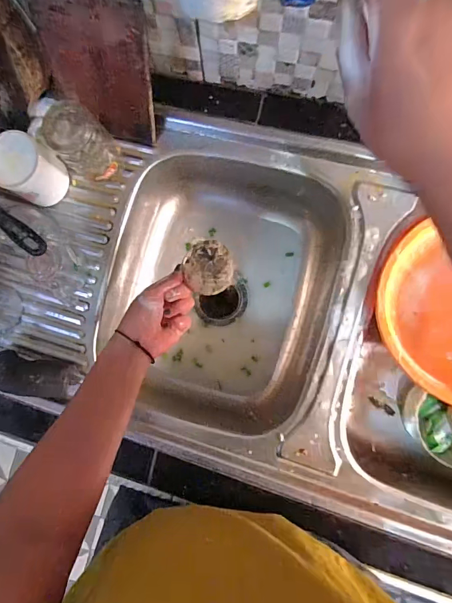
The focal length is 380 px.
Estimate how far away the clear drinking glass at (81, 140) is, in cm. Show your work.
Endpoints: (45, 110), (116, 172)
True span ≈ 13.1 cm
Span in pixels = √((116 - 45)² + (172 - 110)²) = 94 px
Distance from the camera = focal length × true span / span in pixels = 380 × 13.1 / 94 = 53.0 cm
